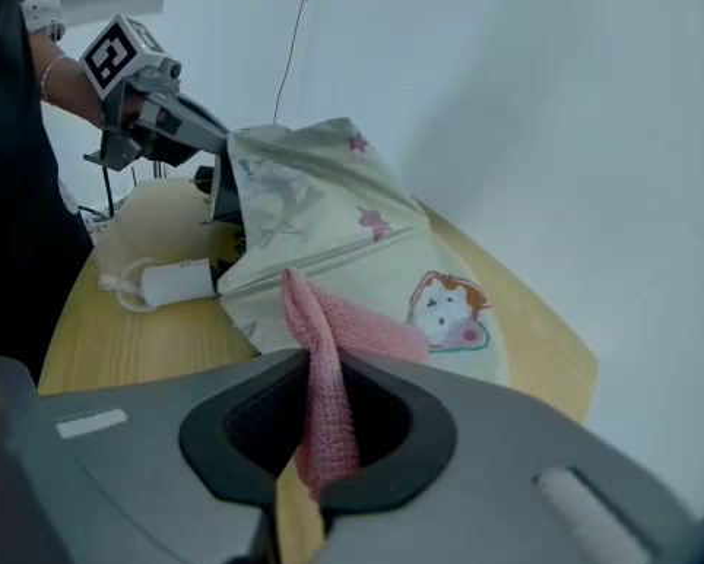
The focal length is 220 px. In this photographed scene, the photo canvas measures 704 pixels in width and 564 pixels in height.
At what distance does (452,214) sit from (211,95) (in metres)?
1.13

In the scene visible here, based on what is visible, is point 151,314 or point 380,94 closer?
point 151,314

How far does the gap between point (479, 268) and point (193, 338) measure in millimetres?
407

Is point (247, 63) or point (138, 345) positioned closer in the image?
point (138, 345)

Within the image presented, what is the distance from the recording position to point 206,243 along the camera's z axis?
0.751 ft

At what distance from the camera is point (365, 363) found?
0.10 meters

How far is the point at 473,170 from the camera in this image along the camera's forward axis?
0.38 metres

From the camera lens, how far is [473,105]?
0.33 meters

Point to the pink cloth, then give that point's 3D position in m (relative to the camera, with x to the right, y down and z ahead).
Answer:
[327, 368], at (-0.011, 0.041, 0.103)

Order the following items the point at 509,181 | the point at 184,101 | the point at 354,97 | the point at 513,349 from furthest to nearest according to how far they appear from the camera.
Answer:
the point at 354,97 > the point at 509,181 > the point at 513,349 > the point at 184,101

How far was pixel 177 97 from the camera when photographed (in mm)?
142

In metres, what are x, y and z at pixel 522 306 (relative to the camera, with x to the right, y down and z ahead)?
(0.266, 0.046, 0.313)

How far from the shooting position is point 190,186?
0.31 meters

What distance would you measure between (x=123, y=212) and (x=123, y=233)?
5.9 centimetres

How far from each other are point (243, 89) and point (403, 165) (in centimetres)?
88.6

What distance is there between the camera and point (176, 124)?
5.51 inches

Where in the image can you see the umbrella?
(333, 215)

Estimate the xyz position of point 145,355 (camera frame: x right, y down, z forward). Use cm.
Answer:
(-15.7, 6.6, 12.9)

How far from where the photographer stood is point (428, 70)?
36.8cm
